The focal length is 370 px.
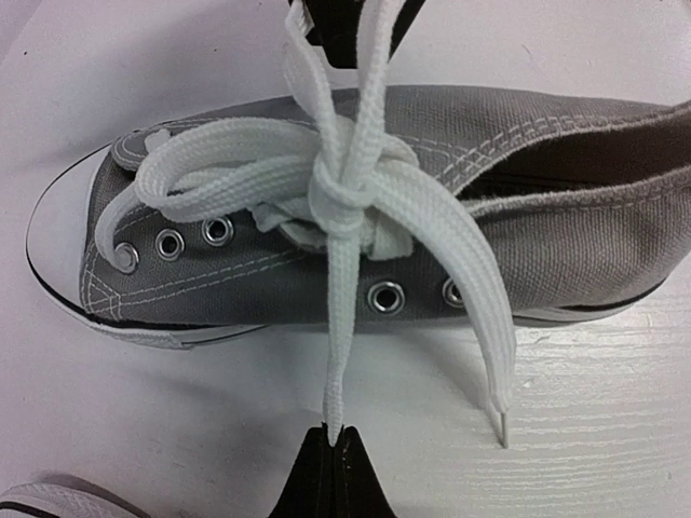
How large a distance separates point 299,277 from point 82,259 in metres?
0.078

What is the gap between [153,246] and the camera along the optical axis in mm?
99

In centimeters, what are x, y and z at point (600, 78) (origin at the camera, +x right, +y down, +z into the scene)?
(12.3, -8.1, 12.6)

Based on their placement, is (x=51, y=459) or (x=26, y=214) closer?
(x=51, y=459)

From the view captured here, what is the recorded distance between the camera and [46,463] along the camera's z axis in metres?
0.134

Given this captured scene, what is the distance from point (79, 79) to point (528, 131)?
0.295m

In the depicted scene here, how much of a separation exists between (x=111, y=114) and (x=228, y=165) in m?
0.173

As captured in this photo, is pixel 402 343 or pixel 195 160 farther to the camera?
pixel 402 343

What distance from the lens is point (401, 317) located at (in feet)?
0.283

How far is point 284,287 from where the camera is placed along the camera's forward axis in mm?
92

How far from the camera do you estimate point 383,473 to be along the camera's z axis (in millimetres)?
107

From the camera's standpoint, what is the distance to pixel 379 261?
81mm

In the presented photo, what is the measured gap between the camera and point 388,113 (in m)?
0.086

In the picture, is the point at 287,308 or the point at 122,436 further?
the point at 122,436

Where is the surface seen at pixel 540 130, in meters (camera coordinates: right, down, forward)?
(0.045, -0.027, 0.070)

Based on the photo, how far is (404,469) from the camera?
10.6 centimetres

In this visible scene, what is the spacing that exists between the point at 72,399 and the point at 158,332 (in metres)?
0.089
